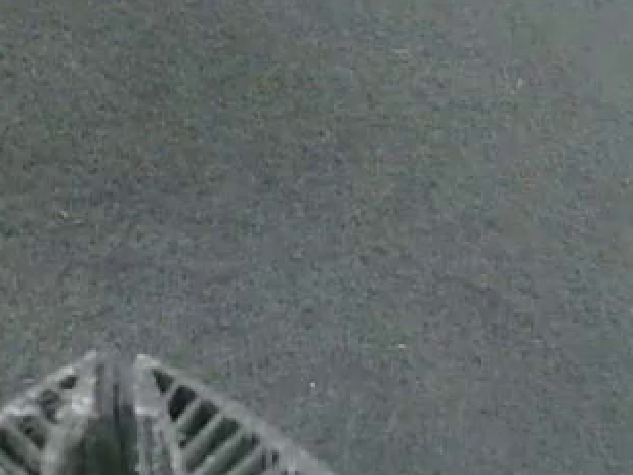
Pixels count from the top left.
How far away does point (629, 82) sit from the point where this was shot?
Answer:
approximately 299 millimeters
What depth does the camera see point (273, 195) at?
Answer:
approximately 239 millimeters
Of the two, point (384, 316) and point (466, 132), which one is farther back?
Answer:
point (466, 132)
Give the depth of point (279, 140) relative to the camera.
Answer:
approximately 251 millimeters
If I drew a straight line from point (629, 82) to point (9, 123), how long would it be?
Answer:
approximately 185 millimeters
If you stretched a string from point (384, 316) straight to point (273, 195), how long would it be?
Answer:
approximately 42 millimeters
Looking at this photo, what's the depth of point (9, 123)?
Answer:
approximately 232 millimeters
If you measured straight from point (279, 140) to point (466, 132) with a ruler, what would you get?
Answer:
approximately 55 millimeters
